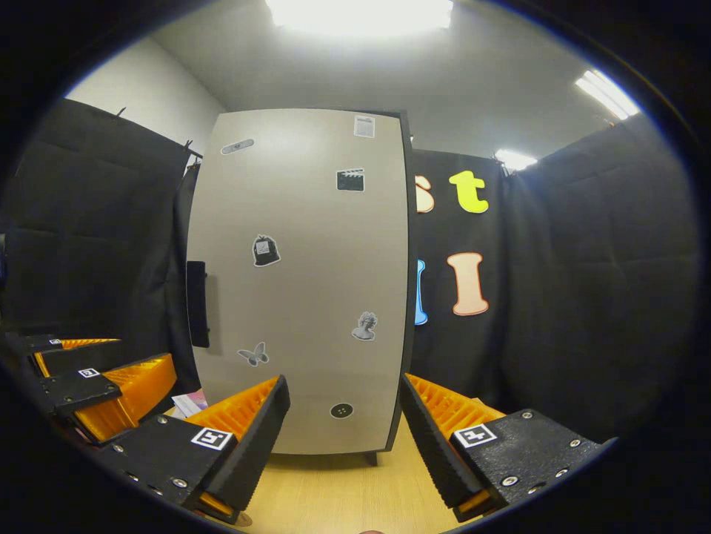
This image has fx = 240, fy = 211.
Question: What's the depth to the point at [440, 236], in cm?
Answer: 104.1cm.

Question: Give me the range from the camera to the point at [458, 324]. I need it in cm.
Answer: 92.2cm.

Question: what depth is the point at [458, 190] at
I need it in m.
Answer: 1.140m.

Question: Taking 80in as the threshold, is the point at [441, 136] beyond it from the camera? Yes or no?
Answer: No.

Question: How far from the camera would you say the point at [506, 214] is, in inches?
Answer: 42.6in.

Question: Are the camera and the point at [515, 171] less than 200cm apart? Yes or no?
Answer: Yes.

